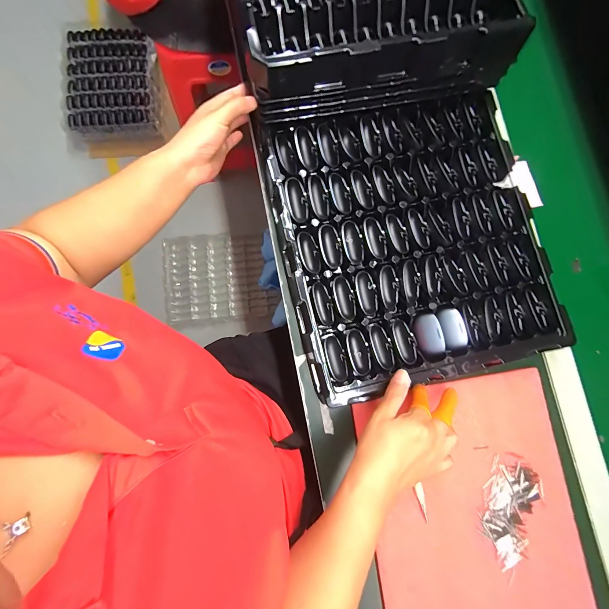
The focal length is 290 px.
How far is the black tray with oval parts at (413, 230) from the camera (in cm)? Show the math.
Endpoints: (376, 108), (444, 379)
Physical size ≈ 37.8 cm
Apparent size = √((444 - 376)² + (379 - 108)²) = 279 px
Depth = focal length · physical size / apparent size = 290 · 37.8 / 279 = 39.3 cm
